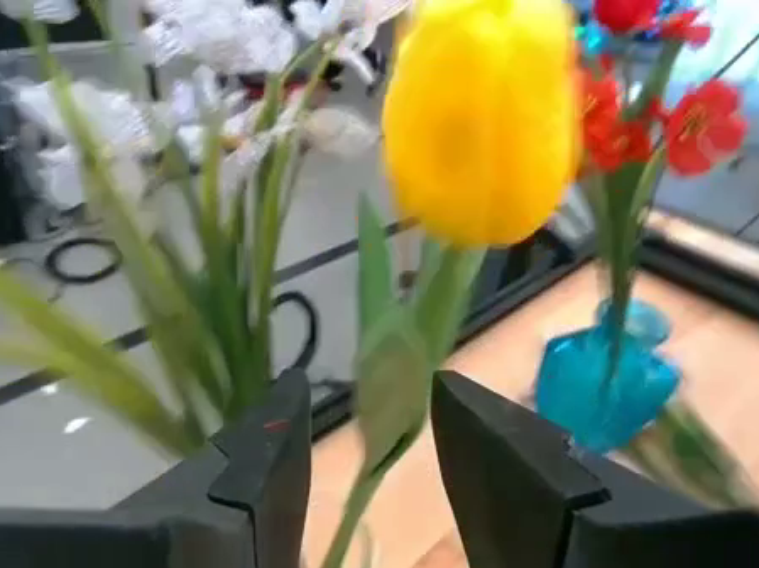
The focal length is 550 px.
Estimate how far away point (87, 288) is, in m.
2.054
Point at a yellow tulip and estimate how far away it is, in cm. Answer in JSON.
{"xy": [511, 178], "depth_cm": 9.7}
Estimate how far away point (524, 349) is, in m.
0.523
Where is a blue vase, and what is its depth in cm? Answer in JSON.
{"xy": [606, 415], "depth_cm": 37.5}
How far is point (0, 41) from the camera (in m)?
2.337
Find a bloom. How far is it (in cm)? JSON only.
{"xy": [707, 125], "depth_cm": 21.8}
